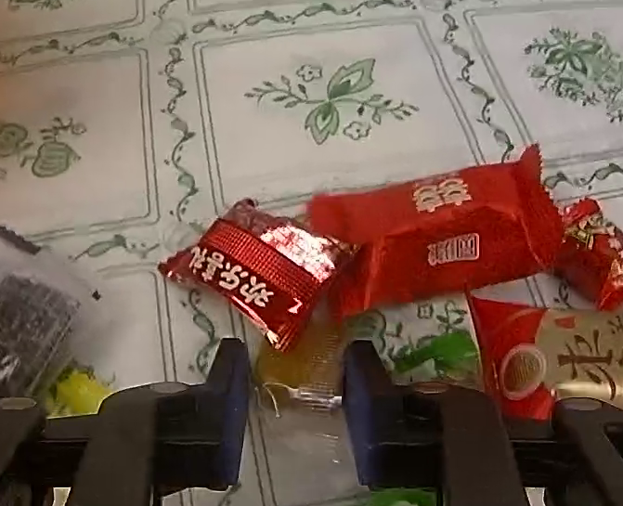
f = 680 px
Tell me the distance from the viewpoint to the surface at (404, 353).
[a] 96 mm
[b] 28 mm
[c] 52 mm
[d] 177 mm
d
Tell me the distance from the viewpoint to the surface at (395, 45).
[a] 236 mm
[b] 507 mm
a
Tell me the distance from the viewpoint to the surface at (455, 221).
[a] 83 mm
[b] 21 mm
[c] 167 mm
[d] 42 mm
c
